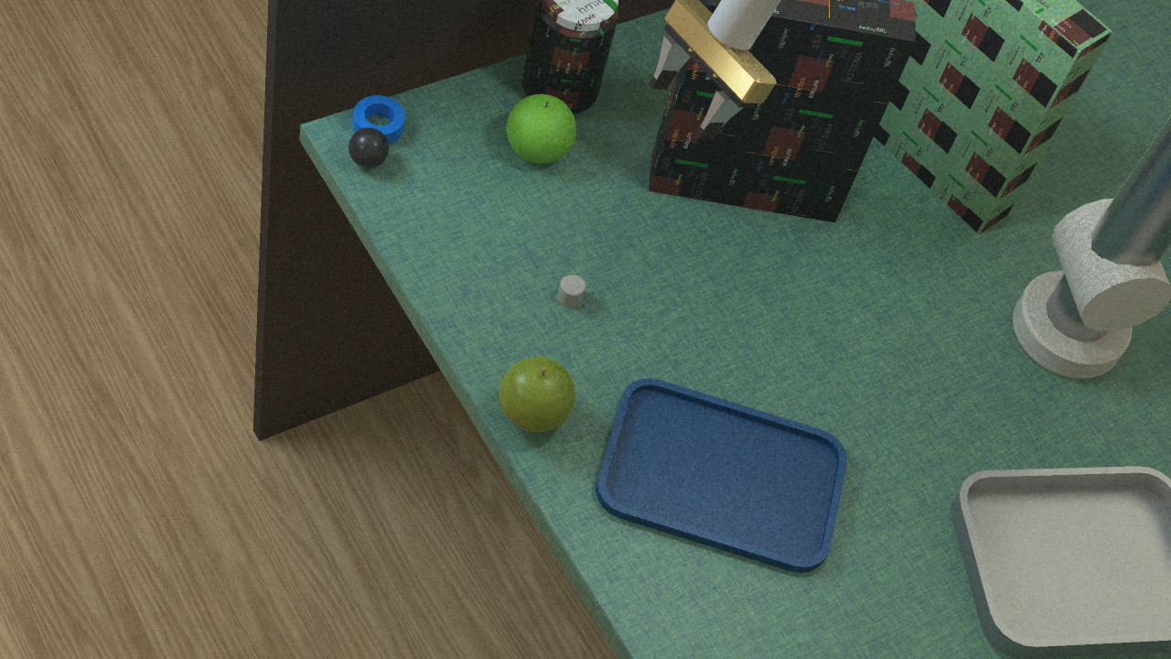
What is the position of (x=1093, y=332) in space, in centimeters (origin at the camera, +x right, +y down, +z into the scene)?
(53.1, 0.3, 191.6)

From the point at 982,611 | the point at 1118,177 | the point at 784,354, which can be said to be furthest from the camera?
the point at 1118,177

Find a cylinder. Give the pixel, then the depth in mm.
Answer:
(571, 290), 1871 mm

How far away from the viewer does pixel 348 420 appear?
2608 millimetres

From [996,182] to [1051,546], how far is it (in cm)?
40.8

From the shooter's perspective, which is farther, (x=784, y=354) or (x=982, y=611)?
(x=784, y=354)

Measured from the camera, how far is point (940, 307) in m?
1.969

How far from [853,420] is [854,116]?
310 mm

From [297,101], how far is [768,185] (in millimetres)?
523

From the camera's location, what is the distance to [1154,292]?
6.032 ft

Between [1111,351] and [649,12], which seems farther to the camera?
[649,12]

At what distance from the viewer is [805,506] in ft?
5.882

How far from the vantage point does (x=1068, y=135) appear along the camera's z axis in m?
2.151

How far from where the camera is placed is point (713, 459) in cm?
180.7

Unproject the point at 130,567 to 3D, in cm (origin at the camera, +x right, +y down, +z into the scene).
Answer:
(-60.2, 31.4, 242.4)

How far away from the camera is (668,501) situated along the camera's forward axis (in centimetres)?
177.0

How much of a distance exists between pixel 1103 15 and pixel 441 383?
1.050m

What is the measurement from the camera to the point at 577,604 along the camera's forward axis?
2.502m
